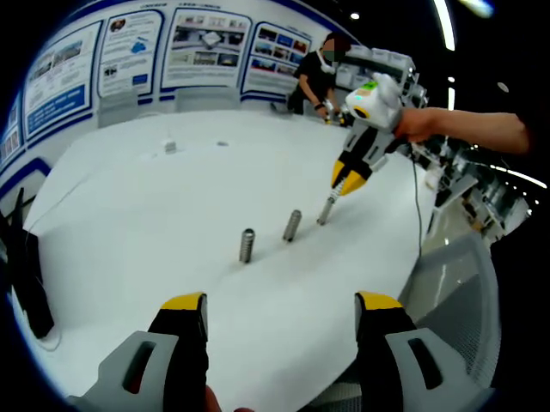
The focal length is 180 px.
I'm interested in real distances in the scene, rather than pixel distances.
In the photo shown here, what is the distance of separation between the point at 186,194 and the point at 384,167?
85.8 centimetres

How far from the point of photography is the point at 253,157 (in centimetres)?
49.6

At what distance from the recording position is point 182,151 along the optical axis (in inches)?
17.63

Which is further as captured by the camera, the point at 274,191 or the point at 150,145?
the point at 150,145

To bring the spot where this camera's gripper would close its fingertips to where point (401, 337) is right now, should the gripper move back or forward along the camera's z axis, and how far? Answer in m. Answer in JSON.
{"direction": "back", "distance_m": 0.065}

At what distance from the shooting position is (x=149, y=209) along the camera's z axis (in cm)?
26.6

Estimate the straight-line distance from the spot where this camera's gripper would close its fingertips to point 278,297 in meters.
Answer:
0.108

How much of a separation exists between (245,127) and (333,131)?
67.1 cm

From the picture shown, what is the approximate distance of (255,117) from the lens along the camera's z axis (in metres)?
0.937

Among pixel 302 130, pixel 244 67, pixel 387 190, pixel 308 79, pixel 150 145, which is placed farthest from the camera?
pixel 244 67

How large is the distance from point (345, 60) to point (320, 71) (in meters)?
1.837

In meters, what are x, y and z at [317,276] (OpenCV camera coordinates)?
(0.057, 0.095, 0.245)

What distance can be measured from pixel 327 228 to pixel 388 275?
0.148m

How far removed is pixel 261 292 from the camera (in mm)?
211

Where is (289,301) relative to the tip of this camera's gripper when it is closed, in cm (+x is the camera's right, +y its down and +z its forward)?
(1.1, 5.6, 9.2)

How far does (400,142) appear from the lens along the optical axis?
23.2cm

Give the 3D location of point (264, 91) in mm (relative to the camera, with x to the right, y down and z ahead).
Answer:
(-186, -1628, 2112)

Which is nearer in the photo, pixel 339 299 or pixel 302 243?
pixel 339 299

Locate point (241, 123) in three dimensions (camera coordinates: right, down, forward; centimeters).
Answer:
(-16.8, -40.8, 77.4)

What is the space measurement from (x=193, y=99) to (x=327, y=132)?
0.843 m

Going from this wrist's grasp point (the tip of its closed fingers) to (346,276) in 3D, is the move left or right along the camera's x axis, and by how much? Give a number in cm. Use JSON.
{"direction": "right", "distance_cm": 10.3}

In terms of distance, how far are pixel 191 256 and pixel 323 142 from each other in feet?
2.512

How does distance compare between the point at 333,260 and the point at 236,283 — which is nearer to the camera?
the point at 236,283

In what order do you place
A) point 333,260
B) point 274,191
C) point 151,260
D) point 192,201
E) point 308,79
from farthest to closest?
1. point 308,79
2. point 274,191
3. point 192,201
4. point 333,260
5. point 151,260

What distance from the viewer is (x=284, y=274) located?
23.8 cm

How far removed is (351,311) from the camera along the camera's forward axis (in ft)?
0.684

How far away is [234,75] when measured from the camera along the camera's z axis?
5.638ft
